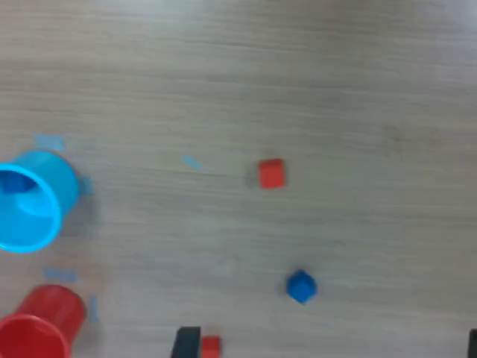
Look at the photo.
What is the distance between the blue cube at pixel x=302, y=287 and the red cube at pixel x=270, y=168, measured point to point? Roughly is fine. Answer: 156 mm
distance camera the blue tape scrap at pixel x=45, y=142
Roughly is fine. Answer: 511 mm
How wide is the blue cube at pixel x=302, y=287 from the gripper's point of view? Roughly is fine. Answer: 35 mm
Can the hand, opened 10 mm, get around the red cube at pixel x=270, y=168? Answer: No
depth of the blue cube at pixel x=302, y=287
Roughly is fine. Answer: 541 mm
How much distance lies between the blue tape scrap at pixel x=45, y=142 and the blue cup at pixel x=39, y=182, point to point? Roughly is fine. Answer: 79 mm
